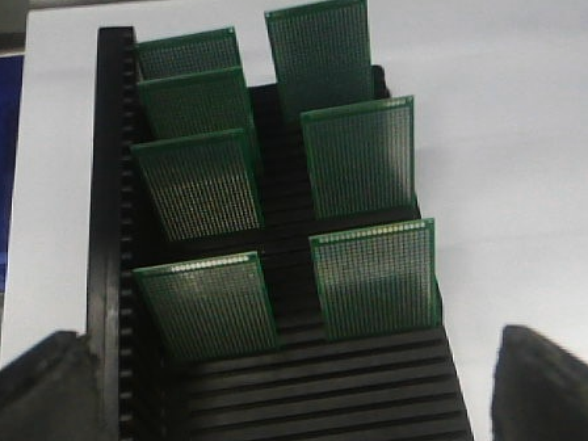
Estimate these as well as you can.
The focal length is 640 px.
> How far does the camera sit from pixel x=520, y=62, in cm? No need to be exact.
48
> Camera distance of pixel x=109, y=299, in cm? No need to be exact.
29
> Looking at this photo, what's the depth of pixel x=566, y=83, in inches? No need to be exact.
19
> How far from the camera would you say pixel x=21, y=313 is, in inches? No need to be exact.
15
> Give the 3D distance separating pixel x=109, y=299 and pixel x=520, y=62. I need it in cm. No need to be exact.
35
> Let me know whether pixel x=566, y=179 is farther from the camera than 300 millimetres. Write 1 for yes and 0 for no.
1
